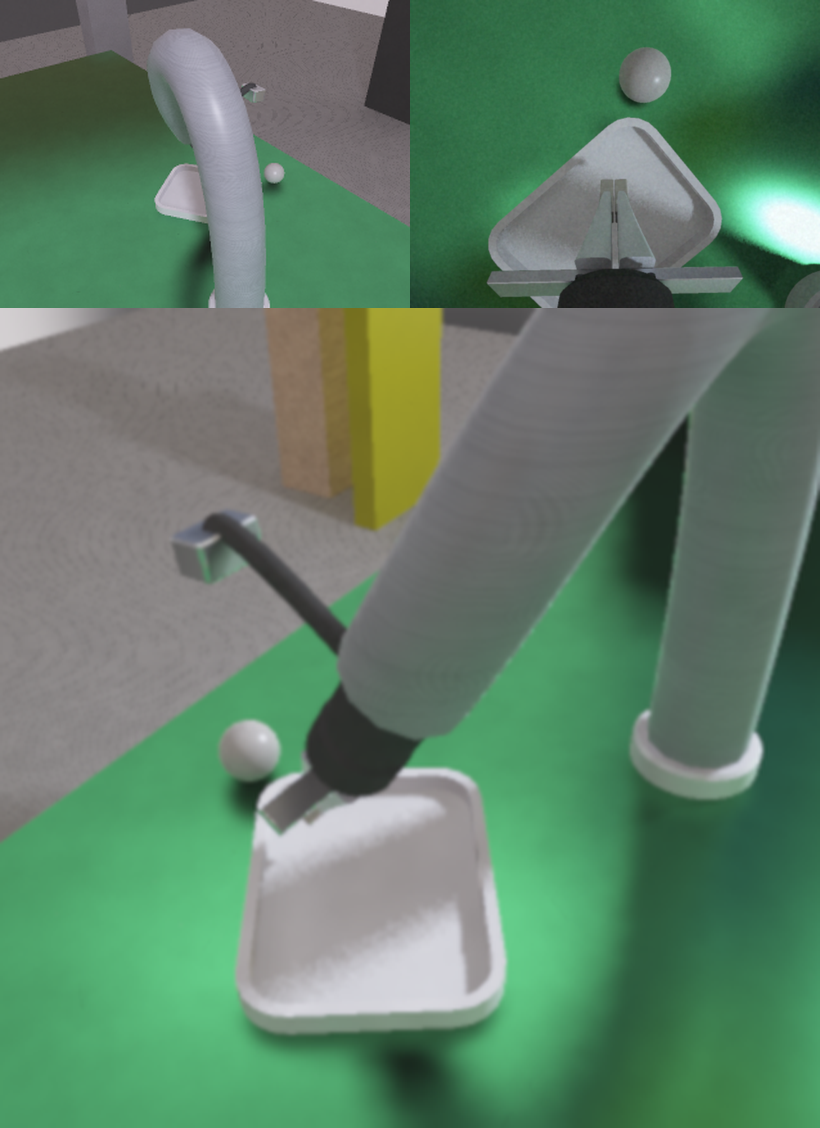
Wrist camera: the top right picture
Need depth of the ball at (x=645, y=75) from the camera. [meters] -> Around 0.146 m.
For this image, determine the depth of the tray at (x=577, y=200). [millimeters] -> Roughly 196 mm from the viewpoint.
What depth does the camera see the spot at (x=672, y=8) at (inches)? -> The camera is 7.1 in from the spot at (x=672, y=8).
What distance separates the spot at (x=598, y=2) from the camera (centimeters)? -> Roughly 17.7 cm from the viewpoint.
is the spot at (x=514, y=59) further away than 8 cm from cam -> Yes.
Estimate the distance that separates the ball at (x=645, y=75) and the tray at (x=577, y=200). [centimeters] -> Approximately 12.9 cm.
